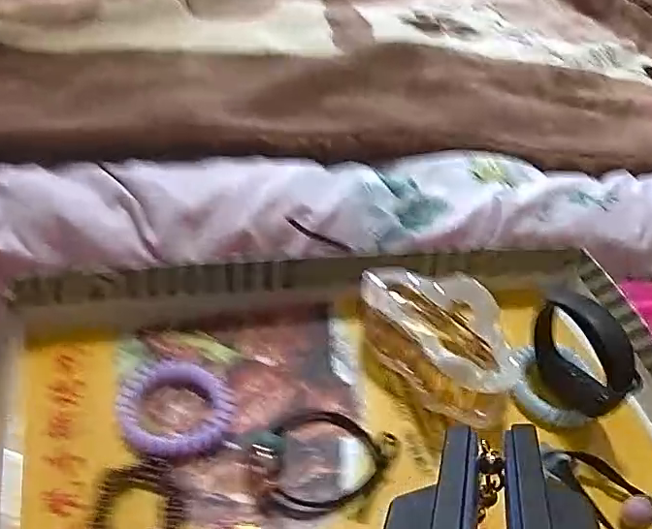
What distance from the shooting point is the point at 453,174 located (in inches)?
21.73

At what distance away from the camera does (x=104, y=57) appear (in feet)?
2.142

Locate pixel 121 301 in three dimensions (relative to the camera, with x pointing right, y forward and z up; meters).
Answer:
(-0.106, 0.294, -0.018)

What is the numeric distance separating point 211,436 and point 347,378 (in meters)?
0.075

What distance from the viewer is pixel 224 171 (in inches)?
20.04

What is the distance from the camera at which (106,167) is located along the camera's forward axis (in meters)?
0.498

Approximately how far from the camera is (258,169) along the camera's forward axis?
51.7 cm

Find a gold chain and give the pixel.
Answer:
[490,467]

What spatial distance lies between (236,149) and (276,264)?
0.856 feet

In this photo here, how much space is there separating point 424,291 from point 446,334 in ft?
0.100

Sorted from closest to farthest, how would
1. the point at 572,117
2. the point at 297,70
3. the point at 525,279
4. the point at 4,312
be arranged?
the point at 4,312, the point at 525,279, the point at 297,70, the point at 572,117

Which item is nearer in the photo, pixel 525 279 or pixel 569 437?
pixel 569 437

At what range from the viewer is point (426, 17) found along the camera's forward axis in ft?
3.262

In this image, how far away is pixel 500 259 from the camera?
1.091ft

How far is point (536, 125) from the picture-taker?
2.315ft

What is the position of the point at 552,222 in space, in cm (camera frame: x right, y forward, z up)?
(20.9, 52.5, 4.0)

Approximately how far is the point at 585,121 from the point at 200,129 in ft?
1.711

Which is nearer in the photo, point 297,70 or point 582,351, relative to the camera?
point 582,351
